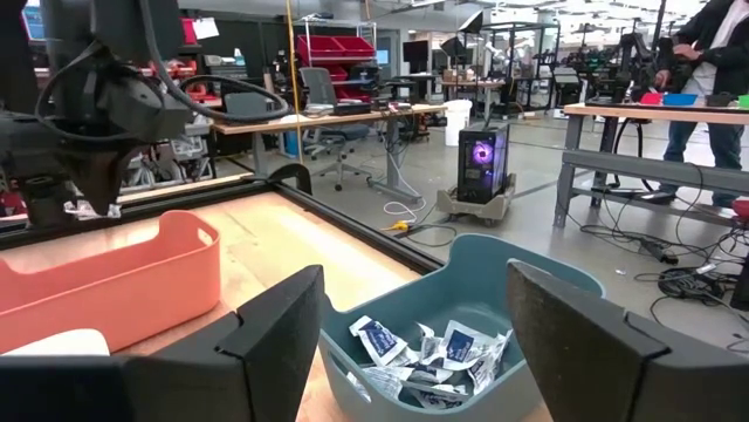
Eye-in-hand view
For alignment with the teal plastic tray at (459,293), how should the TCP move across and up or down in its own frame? It's 75 mm right and 156 mm down.
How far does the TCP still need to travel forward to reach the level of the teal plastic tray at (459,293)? About 236 mm along the axis.
